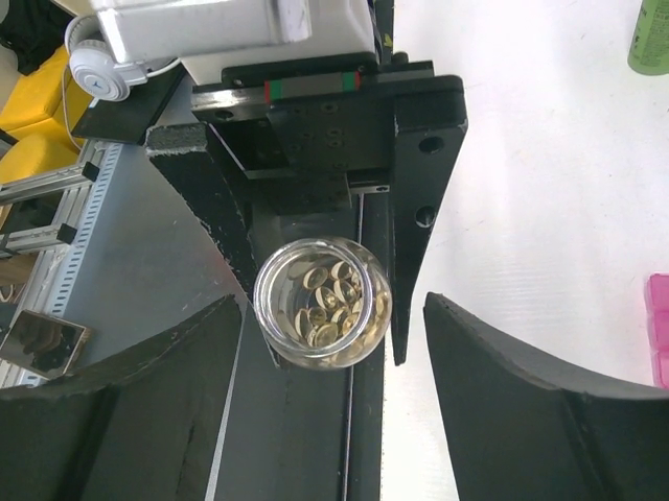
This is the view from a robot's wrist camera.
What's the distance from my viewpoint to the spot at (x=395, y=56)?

About 13.2cm from the camera.

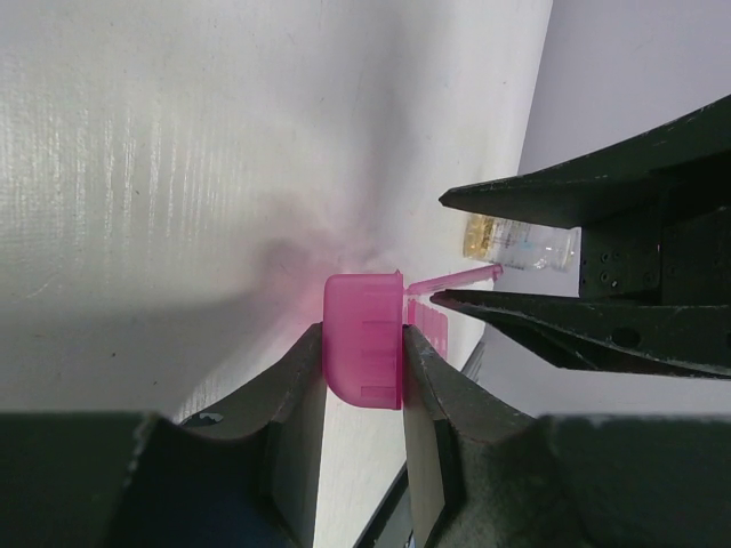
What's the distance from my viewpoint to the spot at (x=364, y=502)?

About 29.8cm from the camera.

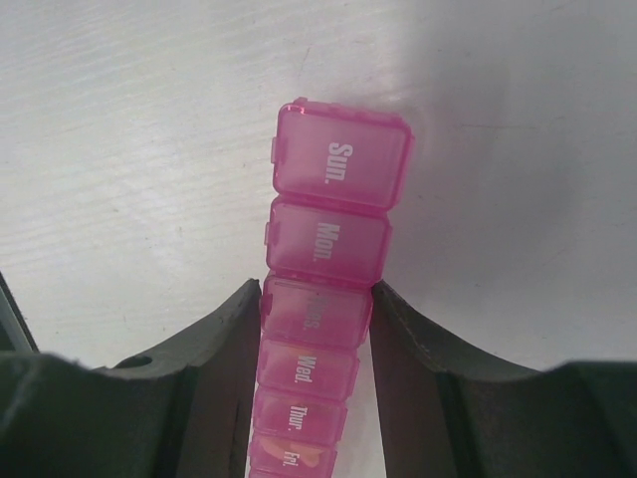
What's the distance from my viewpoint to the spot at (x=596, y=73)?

About 11.7cm from the camera.

